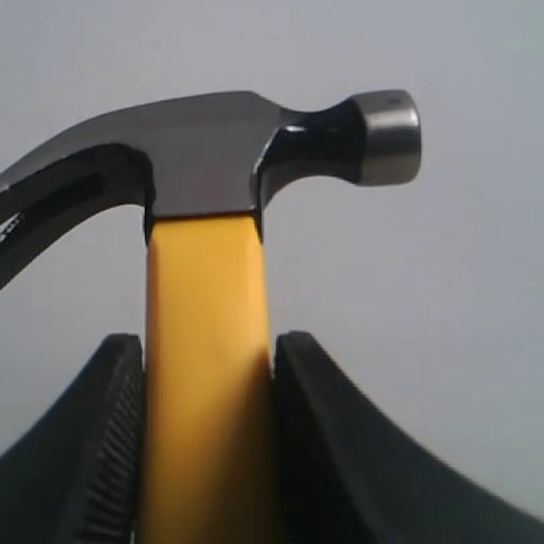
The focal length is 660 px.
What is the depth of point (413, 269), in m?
0.477
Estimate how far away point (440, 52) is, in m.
0.440
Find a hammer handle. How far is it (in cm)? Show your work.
Position in the image: (208, 473)
Endpoints: (146, 379), (269, 379)
Apparent span = 269 - 146 = 123 px
Physical span ≈ 2.0 cm
Depth = focal length × physical span / apparent span = 660 × 2.0 / 123 = 10.7 cm
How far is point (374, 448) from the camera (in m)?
0.079
